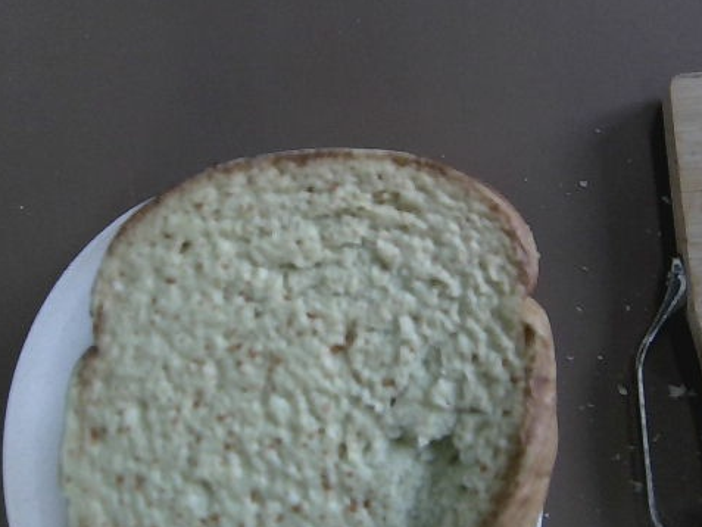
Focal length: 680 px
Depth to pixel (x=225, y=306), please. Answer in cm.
Roughly 15.1 cm.
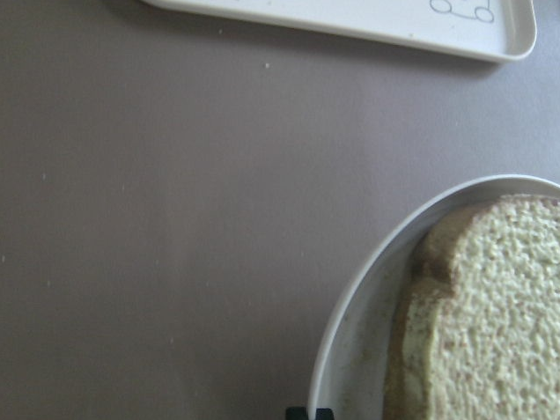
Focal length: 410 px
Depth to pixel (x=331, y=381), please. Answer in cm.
Roughly 16.2 cm.
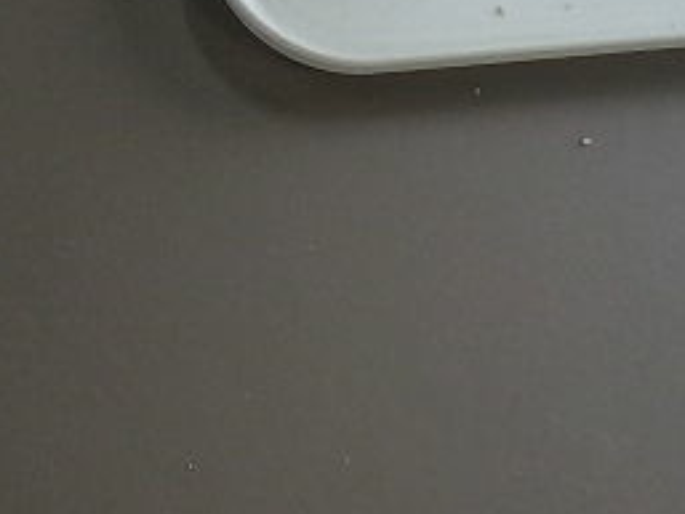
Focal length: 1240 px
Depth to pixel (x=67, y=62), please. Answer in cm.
Roughly 31.4 cm.
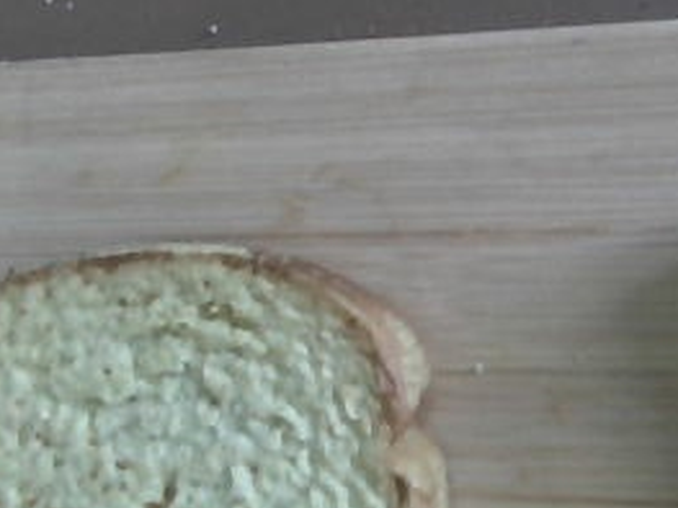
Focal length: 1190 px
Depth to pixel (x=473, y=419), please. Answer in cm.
Roughly 21.5 cm.
